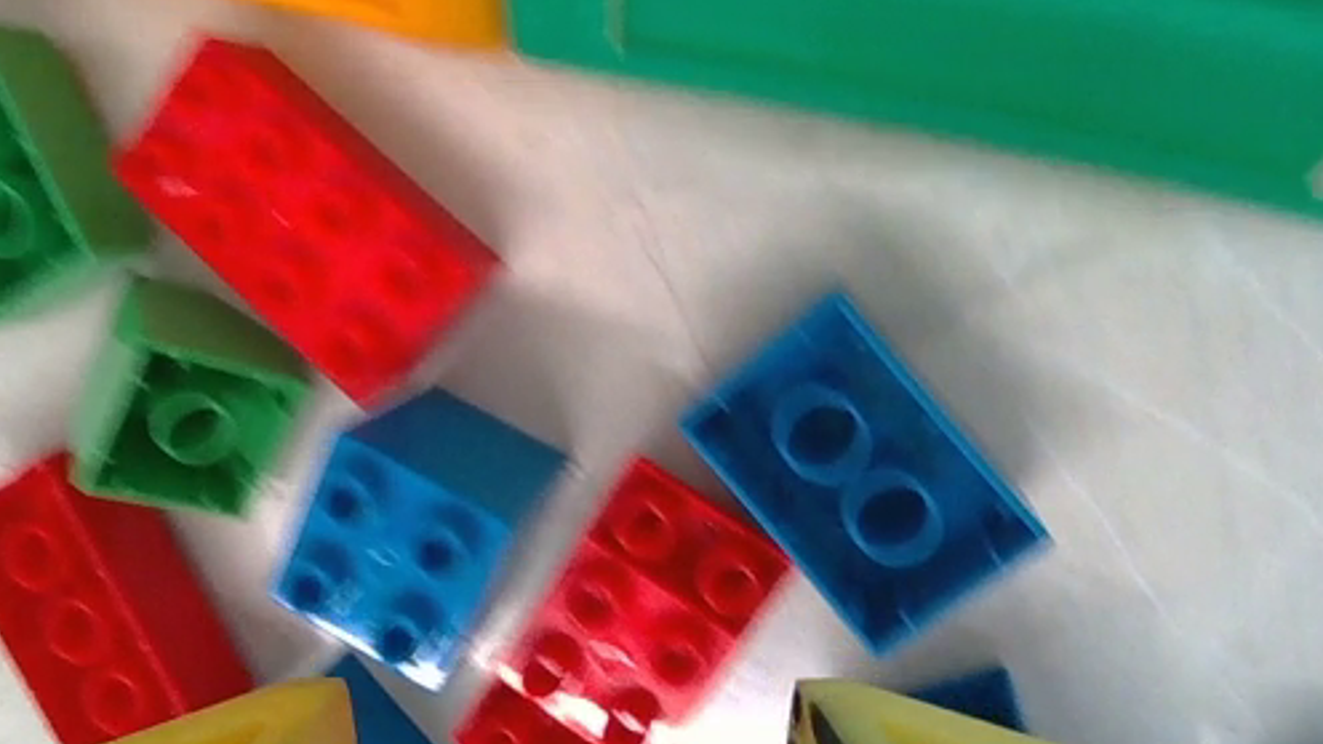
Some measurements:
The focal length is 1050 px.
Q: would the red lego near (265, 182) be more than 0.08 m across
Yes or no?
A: no
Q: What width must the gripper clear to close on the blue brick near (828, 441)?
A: 0.031 m
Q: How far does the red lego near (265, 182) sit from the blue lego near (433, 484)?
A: 0.061 m
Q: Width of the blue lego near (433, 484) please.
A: 0.029 m
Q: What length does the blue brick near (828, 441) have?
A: 0.047 m
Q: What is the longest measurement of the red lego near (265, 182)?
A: 0.063 m
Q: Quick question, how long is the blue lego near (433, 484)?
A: 0.047 m
